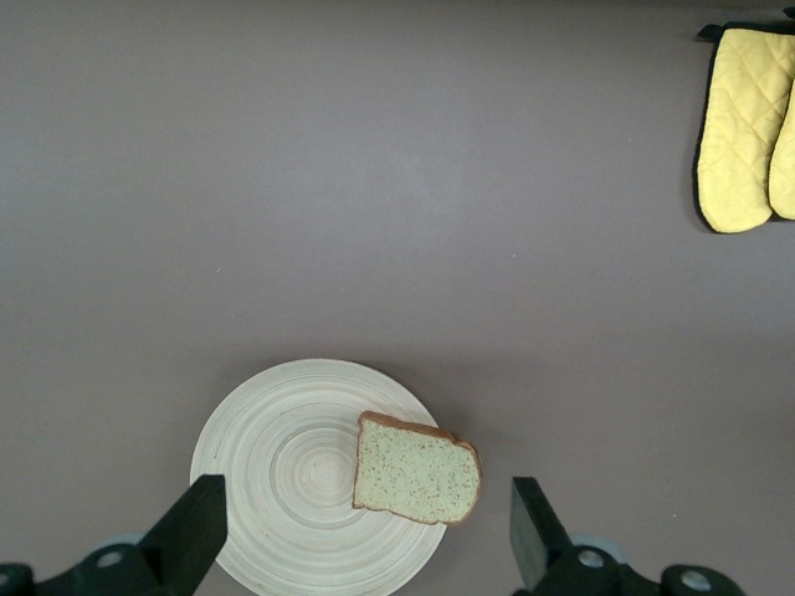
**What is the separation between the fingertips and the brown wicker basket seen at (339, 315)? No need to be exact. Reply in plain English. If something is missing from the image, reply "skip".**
skip

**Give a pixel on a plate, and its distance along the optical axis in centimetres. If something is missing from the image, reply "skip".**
(280, 458), 57 cm

